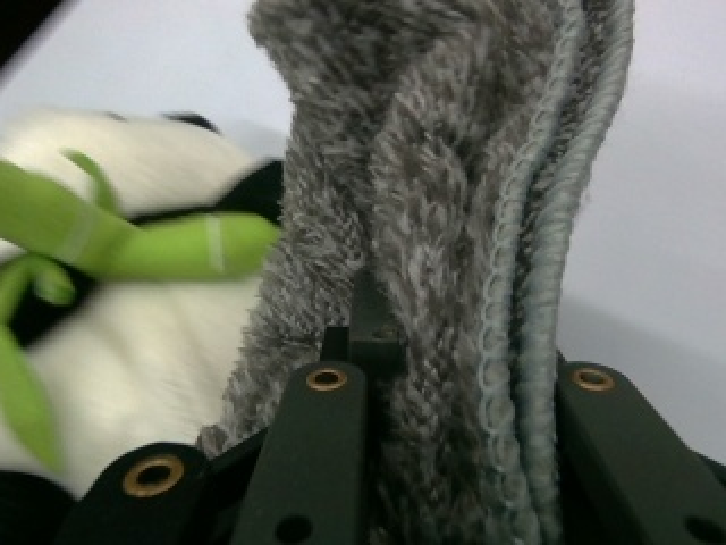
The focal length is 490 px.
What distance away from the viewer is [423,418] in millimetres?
74

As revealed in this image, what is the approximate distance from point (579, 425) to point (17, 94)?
54.1 centimetres

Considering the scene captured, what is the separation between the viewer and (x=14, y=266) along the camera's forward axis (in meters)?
0.181

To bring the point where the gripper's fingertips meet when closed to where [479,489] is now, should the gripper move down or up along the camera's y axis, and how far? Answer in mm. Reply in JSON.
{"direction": "down", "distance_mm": 23}

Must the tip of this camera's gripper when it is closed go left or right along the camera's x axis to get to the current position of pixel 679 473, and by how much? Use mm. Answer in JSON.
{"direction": "right", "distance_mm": 20}

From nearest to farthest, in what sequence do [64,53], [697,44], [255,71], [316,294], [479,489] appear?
[479,489]
[316,294]
[697,44]
[255,71]
[64,53]

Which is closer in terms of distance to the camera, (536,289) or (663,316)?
(536,289)

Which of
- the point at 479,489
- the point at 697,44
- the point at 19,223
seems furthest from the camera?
the point at 697,44

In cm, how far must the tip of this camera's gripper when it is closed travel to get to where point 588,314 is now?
10.4

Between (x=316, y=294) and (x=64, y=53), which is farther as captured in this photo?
(x=64, y=53)

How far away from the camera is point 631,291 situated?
18.3cm

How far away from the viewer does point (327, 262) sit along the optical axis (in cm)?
10.6

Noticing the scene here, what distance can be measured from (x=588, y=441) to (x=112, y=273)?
176 mm

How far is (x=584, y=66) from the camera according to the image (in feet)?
0.257

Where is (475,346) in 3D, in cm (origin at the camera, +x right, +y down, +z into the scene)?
(1.6, 1.1, 7.0)

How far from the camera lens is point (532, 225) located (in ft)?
0.241

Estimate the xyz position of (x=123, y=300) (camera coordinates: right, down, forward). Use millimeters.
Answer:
(-88, 10, 186)

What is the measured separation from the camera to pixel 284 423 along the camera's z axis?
0.063 m

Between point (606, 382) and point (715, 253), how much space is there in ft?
0.470

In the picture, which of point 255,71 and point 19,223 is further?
point 255,71

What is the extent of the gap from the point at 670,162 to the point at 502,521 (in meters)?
0.190

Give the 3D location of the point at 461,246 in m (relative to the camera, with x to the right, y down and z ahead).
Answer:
(0.016, -0.004, 0.079)

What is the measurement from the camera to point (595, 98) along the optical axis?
3.00 inches

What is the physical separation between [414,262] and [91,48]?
0.463 m

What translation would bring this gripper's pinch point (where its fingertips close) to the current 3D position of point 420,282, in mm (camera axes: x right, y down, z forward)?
(-5, -5, -32)

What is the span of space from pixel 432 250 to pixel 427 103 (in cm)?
2.7

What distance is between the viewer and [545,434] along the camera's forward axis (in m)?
0.065
